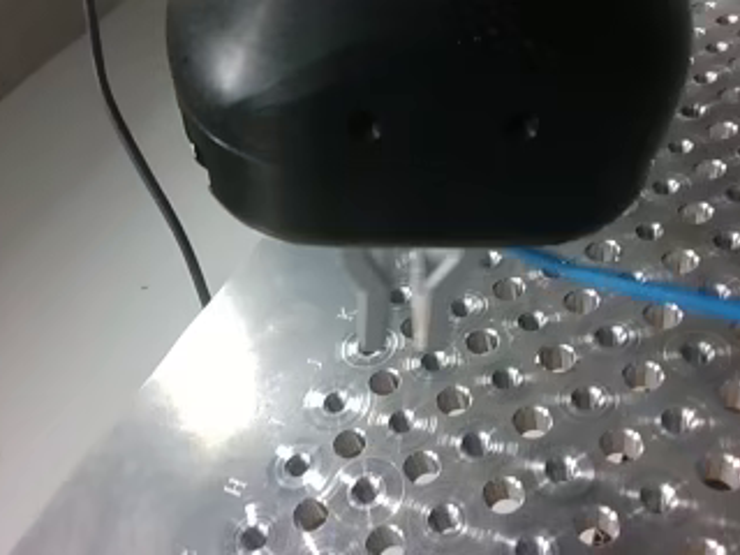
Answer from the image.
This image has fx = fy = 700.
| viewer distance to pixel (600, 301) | 18.7 cm |
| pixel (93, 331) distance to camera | 130.7 cm |
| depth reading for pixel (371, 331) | 19.4 cm |
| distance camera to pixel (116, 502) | 18.0 cm |
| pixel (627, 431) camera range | 15.9 cm |
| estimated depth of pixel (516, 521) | 15.1 cm |
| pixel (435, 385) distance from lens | 18.1 cm |
